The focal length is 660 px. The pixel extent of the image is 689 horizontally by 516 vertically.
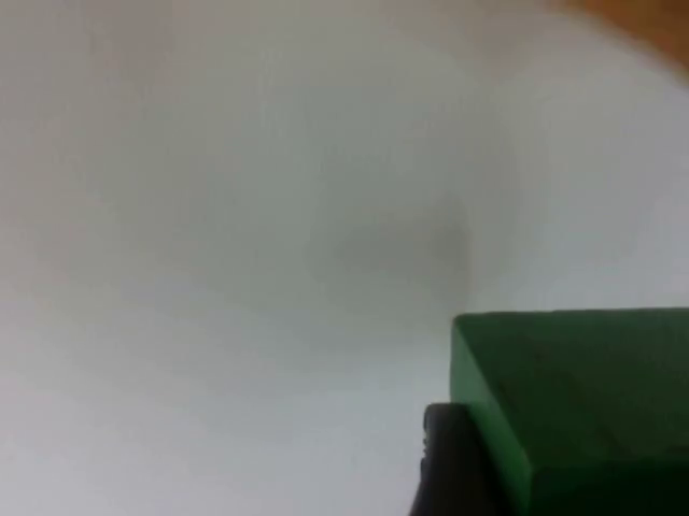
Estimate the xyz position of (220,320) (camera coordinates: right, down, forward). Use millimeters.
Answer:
(-37, 14, 188)

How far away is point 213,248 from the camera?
0.184 metres

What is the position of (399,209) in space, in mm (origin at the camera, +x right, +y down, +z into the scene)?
(15, -18, 192)

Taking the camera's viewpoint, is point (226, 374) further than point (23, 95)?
Yes

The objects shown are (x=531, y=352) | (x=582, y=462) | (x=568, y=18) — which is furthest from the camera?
(x=568, y=18)

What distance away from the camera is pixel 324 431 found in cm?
20.0

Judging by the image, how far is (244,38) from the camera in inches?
6.88

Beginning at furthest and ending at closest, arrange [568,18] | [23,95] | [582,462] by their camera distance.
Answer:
1. [568,18]
2. [23,95]
3. [582,462]

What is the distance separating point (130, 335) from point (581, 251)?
0.136 metres

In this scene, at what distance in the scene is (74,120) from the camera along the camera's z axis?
0.562ft

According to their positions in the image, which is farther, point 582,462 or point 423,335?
point 423,335

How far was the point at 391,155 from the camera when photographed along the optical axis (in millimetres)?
188

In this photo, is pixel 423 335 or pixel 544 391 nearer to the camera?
pixel 544 391

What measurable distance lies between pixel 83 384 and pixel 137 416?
0.017m

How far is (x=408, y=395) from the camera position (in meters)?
0.203

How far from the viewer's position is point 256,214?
0.606 ft

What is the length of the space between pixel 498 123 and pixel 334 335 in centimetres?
7.9

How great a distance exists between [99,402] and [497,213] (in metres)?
0.127

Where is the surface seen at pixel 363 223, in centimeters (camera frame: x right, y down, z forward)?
(0.4, -1.4, 19.1)

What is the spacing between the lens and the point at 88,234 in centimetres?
17.7

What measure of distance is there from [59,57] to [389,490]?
15.4 centimetres

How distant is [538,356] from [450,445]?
2.3 cm

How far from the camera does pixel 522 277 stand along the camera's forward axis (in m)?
0.203
